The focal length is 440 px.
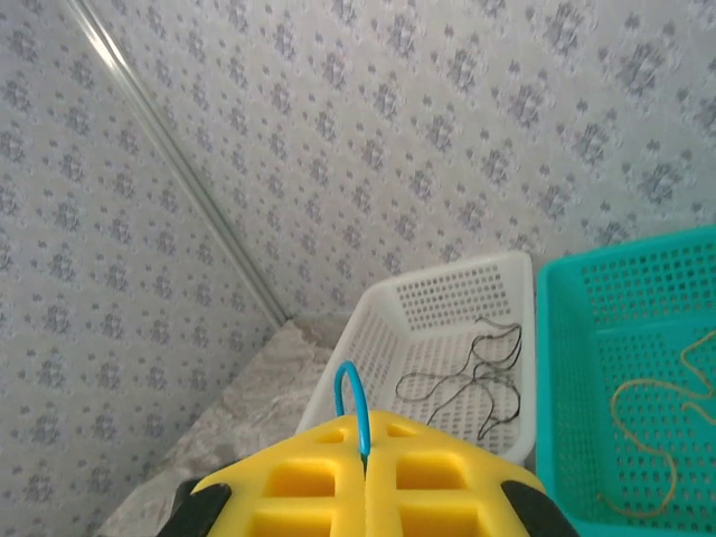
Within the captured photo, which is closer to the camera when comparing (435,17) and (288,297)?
(435,17)

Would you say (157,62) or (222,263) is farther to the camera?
(222,263)

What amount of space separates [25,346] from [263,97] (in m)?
0.540

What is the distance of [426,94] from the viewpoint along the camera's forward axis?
1.850 feet

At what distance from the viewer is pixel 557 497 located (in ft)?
1.041

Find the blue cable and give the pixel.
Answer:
(355, 385)

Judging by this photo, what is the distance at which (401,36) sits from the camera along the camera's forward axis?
53.7 cm

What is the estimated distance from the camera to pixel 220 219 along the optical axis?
941 mm

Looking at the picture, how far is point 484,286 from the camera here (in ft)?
2.124

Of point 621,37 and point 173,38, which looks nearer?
point 621,37

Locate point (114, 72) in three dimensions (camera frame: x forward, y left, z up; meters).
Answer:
(0.806, 0.457, 0.367)

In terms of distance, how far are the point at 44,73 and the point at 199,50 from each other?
27.0cm

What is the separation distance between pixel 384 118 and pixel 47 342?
63.5cm

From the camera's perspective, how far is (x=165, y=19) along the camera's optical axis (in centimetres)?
70.9

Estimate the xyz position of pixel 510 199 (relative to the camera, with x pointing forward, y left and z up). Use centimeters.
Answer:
(59.3, -20.5, 9.4)

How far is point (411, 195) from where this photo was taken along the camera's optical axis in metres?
0.671

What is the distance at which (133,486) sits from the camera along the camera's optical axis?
774 mm

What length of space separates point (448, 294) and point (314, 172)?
0.301 m
